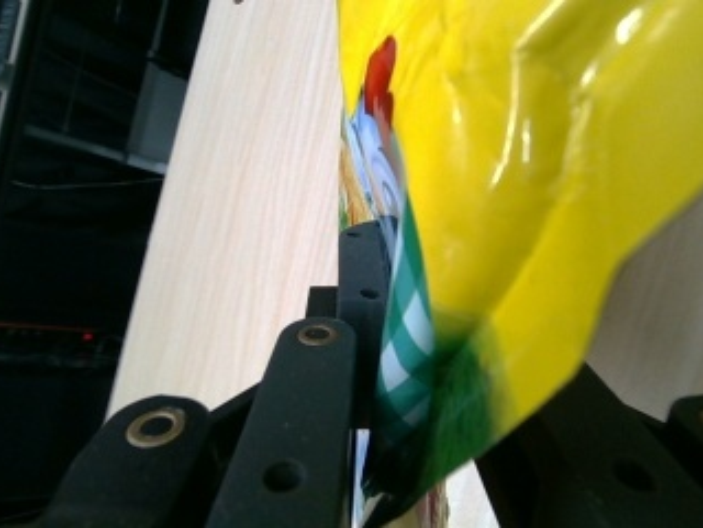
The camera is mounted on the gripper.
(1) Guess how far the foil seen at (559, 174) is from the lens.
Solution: 1.9 inches
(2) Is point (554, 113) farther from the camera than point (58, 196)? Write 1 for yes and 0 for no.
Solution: 0
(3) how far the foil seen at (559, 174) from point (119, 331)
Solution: 82.2 inches
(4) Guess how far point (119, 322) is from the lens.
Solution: 73.5 inches
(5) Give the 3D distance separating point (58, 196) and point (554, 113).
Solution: 76.1 inches
